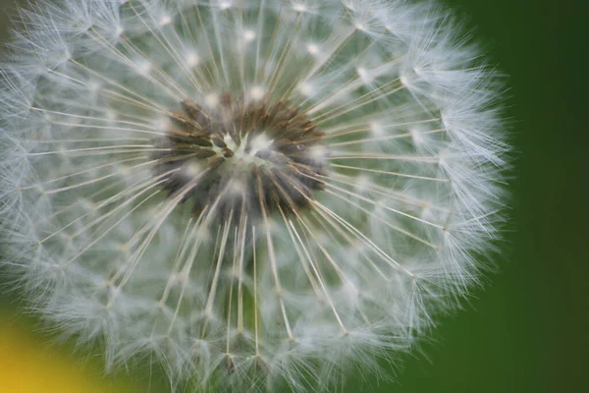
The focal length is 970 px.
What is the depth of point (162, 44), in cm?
8.7
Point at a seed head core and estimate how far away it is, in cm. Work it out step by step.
Position in the image: (240, 156)
Edge pixels: (152, 154), (323, 160)
Size in the image = √((323 - 152)² + (160 - 154)²) = 171 px
True size ≈ 1.5 cm
Distance = focal length · true size / size in the image = 970 · 1.5 / 171 = 8.5 cm
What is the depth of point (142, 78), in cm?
8.7
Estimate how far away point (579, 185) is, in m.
0.103
